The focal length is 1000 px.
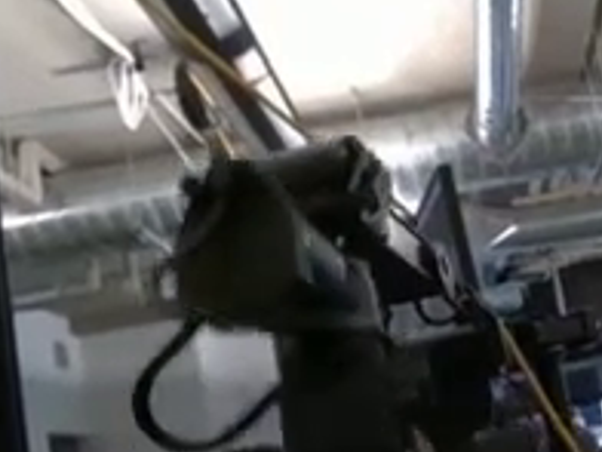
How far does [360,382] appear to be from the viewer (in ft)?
1.495

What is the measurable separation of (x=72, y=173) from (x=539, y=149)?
2.025m

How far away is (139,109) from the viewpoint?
160.67 inches

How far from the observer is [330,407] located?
1.481ft

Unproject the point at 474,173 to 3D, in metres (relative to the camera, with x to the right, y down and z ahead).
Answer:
(0.787, -0.236, 4.471)

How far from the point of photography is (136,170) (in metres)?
4.536

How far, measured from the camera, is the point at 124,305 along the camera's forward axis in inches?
217.34

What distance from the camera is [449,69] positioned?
4.215m

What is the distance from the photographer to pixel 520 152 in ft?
14.576

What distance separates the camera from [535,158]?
4.458m

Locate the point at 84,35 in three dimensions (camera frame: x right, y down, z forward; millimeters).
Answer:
(-728, -660, 3842)

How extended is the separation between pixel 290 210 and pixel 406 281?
263mm

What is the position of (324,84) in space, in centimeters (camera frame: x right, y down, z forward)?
(11.7, -57.2, 422.8)

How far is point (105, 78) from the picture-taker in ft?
13.479
